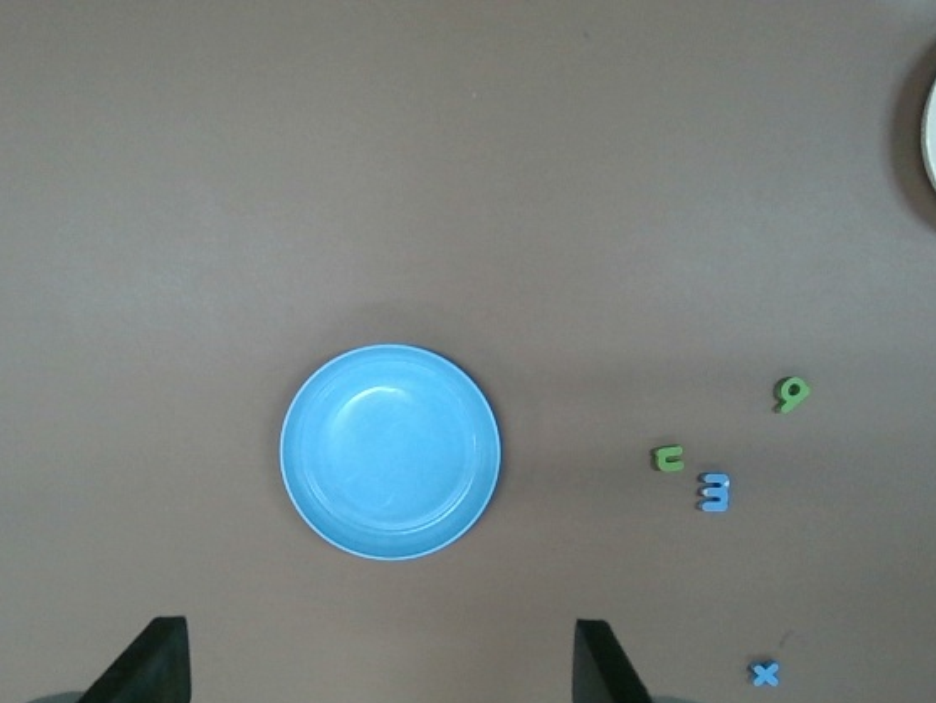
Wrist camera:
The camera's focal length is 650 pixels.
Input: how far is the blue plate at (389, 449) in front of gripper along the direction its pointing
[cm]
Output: around 45 centimetres
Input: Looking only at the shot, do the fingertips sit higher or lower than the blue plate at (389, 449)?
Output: lower
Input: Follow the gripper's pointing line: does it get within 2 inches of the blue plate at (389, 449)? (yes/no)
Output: yes
